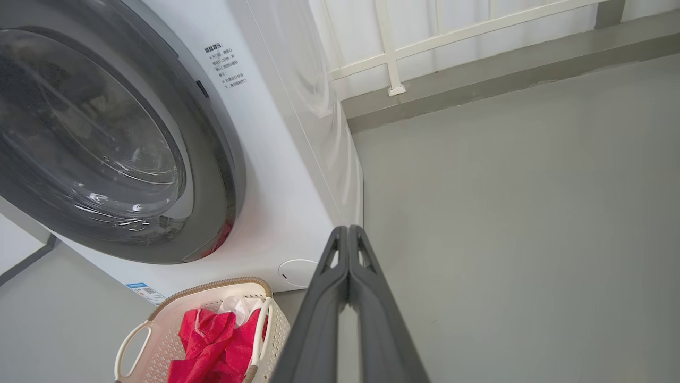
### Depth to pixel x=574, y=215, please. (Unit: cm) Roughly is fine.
53

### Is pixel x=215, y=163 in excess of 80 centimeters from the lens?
No

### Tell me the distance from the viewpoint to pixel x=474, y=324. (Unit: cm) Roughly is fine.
44

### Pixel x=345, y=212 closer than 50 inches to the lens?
Yes

